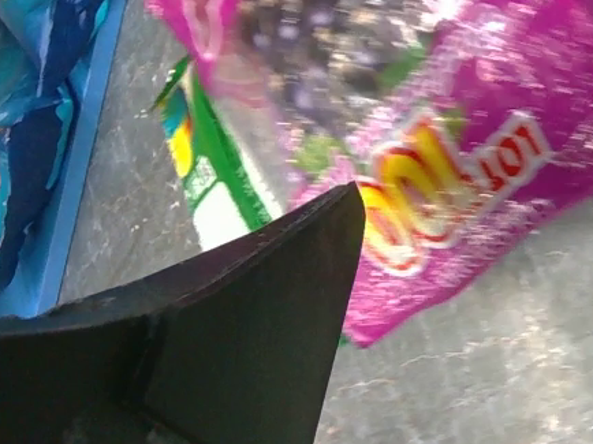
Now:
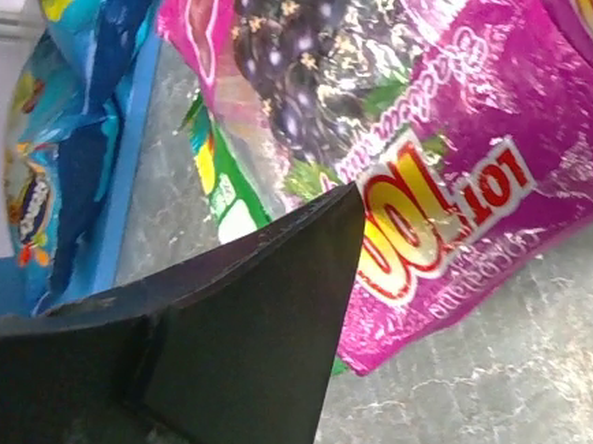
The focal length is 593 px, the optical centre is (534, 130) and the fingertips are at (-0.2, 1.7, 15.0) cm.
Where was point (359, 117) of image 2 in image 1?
[375, 91]
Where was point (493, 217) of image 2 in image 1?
[508, 187]
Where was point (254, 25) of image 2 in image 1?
out of view
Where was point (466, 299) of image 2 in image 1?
[478, 268]
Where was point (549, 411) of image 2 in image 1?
[544, 380]
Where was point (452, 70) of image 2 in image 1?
[471, 45]
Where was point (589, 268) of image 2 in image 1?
[585, 241]
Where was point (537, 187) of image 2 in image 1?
[552, 158]
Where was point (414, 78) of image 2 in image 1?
[430, 53]
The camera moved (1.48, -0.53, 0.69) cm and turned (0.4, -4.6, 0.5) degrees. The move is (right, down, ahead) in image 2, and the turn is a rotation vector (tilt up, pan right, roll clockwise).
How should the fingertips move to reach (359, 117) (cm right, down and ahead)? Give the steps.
Match in image 1: (375, 91)
Lens distortion: small
Corrected for the turn = (375, 91) rotated by (-0.4, 4.6, -0.5) degrees = (425, 97)
Disparity in x = 425 - 359 = 66 px
Pixels from centre = 425 - 534 = -109 px
Depth = (focal length * move right - pixels from centre * move ahead) / disparity = (593 * 1.48 - (-109) * 0.69) / 66 = (877.64 - (-75.21)) / 66 = 952.85 / 66 = 14.4 cm
Right of the camera = (x - centre x) * depth / focal length = (359 - 534) * 14.4 / 593 = -4.2 cm
Down from the camera = (y - centre y) * depth / focal length = (117 - 130) * 14.4 / 593 = -0.3 cm
Offset = (right, down, depth) - fingertips = (-4.2, -0.3, 14.4) - (-0.2, 1.7, 15.0) = (-4.0, -2.0, -0.6) cm
Would closing now pinch that exact spot? maybe
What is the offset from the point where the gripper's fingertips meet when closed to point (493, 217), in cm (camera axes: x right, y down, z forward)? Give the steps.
Match in image 1: (508, 187)
Lens distortion: small
Corrected for the turn = (508, 187) rotated by (-0.4, 4.6, -0.5) degrees = (556, 191)
Disparity in x = 556 - 493 = 63 px
Pixels from centre = 556 - 534 = 22 px
Depth = (focal length * move right - pixels from centre * move ahead) / disparity = (593 * 1.48 - 22 * 0.69) / 63 = (877.64 - 15.18) / 63 = 862.46 / 63 = 13.7 cm
Right of the camera = (x - centre x) * depth / focal length = (493 - 534) * 13.7 / 593 = -0.9 cm
Down from the camera = (y - centre y) * depth / focal length = (217 - 130) * 13.7 / 593 = 2.0 cm
Offset = (right, down, depth) - fingertips = (-0.9, 2.0, 13.7) - (-0.2, 1.7, 15.0) = (-0.7, 0.3, -1.3) cm
Would closing now pinch that exact spot? yes
